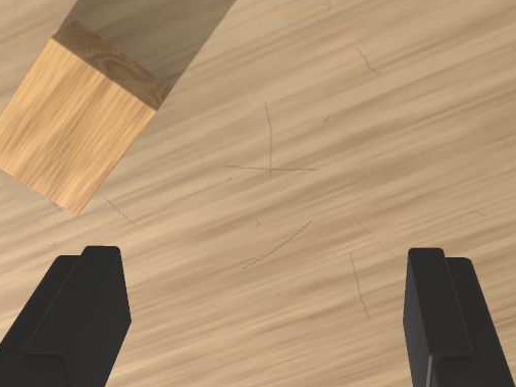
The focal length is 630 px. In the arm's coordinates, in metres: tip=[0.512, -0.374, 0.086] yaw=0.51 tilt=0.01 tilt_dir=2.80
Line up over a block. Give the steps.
Block: pixel (73, 116)
Spot straight below the gripper: (294, 90)
Offset right in the image ≈ -0.084 m
Offset up in the image ≈ -0.002 m
Image right, in the arm's axes = (cos(yaw), sin(yaw)) = (cos(0.51), sin(0.51)) = (0.873, 0.488)
Image up, in the arm's axes = (-sin(yaw), cos(yaw)) = (-0.488, 0.873)
Move = offset right × image right + offset up × image up = -0.084 × (0.873, 0.488) + (-0.002) × (-0.488, 0.873) = (-0.072, -0.043) m
New position = tip + move = (0.512, -0.374) + (-0.072, -0.043) = (0.440, -0.417) m
Distance to move = √((-0.072)² + (-0.043)²) = 0.084 m
Already lined up (within 0.02 m)? 0.084 ≥ 0.02, so no
